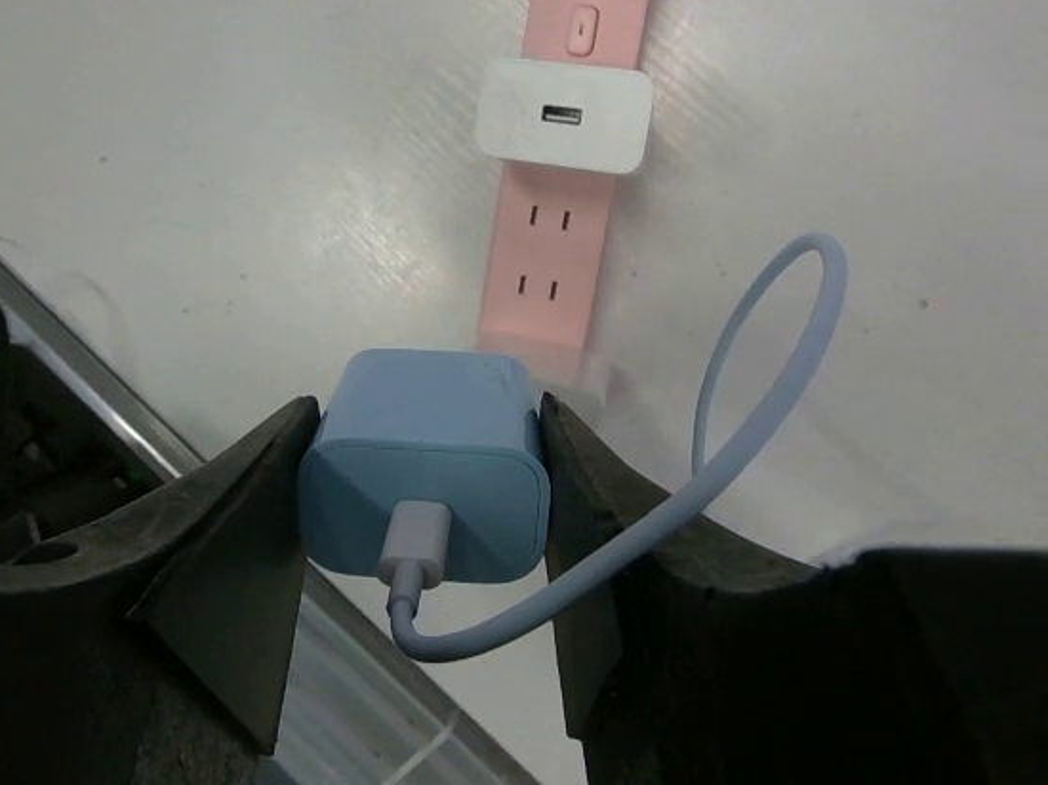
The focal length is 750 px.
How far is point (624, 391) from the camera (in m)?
0.326
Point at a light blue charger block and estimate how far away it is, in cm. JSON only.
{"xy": [431, 427], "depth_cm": 12.9}
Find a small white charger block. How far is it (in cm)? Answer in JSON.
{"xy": [545, 113], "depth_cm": 23.7}
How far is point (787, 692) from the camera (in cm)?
4.3
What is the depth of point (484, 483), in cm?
12.4
